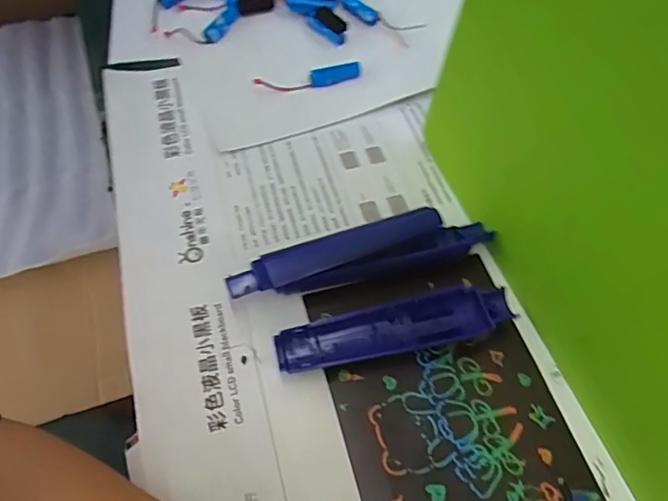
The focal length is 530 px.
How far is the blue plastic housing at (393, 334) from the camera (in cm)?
37.4
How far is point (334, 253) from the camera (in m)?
0.39
